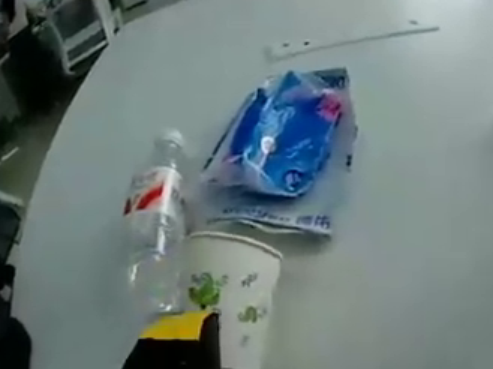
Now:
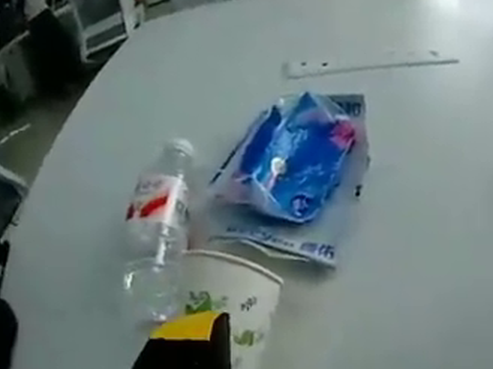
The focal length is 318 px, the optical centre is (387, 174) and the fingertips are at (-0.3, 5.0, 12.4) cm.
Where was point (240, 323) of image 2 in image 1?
[242, 300]
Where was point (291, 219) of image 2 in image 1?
[285, 194]
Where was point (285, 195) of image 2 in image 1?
[277, 172]
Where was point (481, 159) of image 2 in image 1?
[470, 120]
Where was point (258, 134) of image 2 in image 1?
[246, 116]
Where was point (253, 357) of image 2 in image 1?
[259, 333]
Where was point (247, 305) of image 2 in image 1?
[248, 281]
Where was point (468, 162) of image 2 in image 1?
[456, 124]
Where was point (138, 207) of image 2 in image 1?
[135, 201]
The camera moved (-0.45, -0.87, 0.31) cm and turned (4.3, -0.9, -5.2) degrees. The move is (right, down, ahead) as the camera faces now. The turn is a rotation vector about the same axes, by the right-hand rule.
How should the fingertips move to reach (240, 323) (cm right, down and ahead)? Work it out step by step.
Match in image 1: (242, 300)
Lens distortion: too large to triangulate
Depth: about 15.2 cm
Right of the camera: about -8.3 cm
Down from the camera: about 8.4 cm
Offset = (right, down, depth) - fingertips = (-8.3, 8.4, 15.2) - (-0.3, 5.0, 12.4) = (-8.0, 3.4, 2.8) cm
If I closed now, would that point be between the fingertips? no
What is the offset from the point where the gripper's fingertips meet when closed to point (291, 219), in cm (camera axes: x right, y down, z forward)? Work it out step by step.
Match in image 1: (285, 194)
Lens distortion: too large to triangulate
Depth: about 24.1 cm
Right of the camera: about -7.5 cm
Down from the camera: about 3.6 cm
Offset = (right, down, depth) - fingertips = (-7.5, 3.6, 24.1) - (-0.3, 5.0, 12.4) = (-7.2, -1.4, 11.7) cm
If I closed now, would that point be between the fingertips? no
